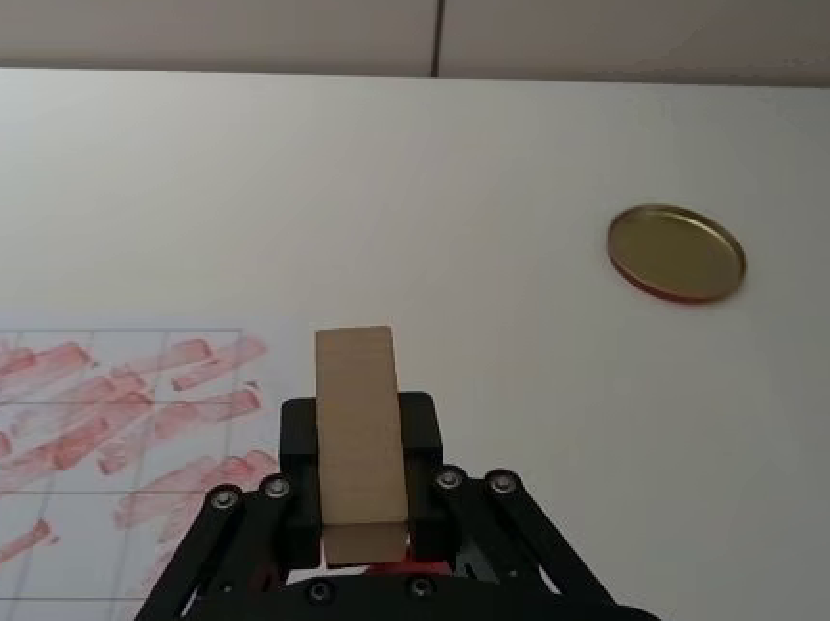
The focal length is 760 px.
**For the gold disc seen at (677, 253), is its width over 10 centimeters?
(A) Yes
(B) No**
(B)

